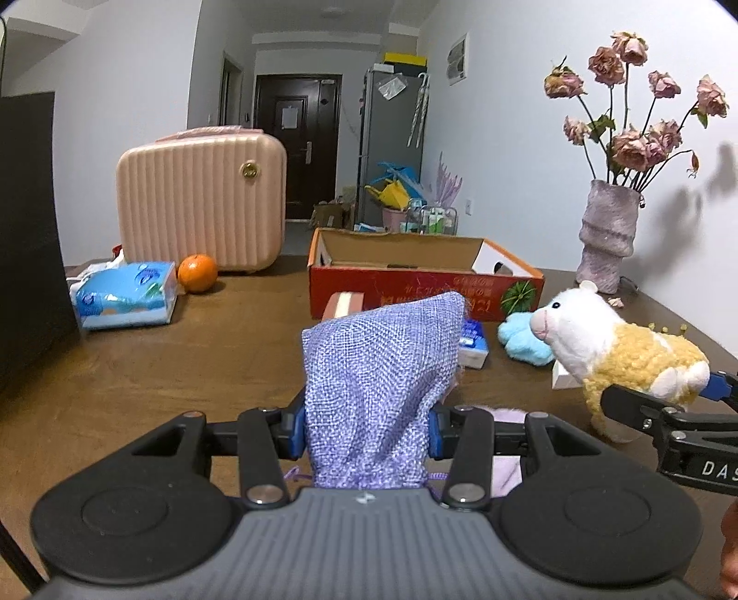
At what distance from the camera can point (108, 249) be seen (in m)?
2.452

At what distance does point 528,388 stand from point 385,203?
260.1 cm

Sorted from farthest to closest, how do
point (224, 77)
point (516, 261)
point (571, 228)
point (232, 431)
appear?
1. point (224, 77)
2. point (571, 228)
3. point (516, 261)
4. point (232, 431)

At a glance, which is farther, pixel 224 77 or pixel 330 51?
pixel 330 51

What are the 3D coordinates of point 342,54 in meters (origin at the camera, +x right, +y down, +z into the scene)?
(-0.344, -3.475, 3.784)

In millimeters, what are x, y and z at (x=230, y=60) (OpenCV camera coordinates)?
(-1455, -2645, 2756)

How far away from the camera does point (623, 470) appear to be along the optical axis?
5.6 centimetres

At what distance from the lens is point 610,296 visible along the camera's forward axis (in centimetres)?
62.5

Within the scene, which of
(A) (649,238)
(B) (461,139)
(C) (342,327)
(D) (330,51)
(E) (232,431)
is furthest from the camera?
(D) (330,51)

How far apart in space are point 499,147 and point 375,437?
70.11 inches

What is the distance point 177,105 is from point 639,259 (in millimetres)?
2994

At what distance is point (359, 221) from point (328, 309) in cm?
308.8

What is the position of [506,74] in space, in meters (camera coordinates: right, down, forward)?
(0.695, -1.169, 1.325)

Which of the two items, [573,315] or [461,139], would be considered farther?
[461,139]

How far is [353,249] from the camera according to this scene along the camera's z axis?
63.6cm

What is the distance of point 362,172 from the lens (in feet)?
9.780

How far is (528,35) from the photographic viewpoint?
1058 millimetres

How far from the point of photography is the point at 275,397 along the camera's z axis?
29.9 cm

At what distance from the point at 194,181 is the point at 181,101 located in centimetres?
243.3

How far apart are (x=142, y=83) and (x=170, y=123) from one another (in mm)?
507

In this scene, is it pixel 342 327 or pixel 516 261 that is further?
pixel 516 261

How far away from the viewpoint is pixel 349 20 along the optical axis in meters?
3.038

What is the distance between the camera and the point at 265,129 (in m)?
4.183
